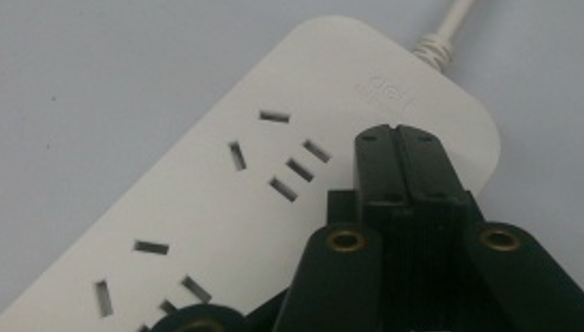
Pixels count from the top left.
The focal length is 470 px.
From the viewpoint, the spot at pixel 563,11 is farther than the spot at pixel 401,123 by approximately 4.9 centimeters.
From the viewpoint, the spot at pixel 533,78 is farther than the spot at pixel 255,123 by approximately 4.0 centimeters.
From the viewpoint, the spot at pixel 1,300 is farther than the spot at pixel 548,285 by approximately 7.7 centimeters.
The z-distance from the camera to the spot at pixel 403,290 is 7.8 centimeters.
